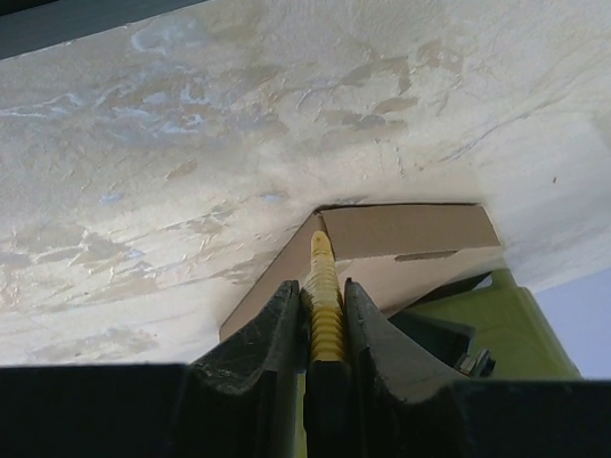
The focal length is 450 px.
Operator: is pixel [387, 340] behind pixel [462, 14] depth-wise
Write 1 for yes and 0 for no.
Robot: 0
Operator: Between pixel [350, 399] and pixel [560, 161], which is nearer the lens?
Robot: Pixel [350, 399] is in front.
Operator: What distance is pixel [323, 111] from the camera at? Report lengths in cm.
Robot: 17.1 centimeters, roughly.
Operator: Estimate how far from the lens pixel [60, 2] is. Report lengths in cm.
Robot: About 12.3 centimeters.
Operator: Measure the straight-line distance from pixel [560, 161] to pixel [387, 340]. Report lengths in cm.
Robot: They're about 24.7 centimeters apart.
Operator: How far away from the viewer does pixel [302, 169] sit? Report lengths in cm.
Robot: 20.3 centimeters or so.
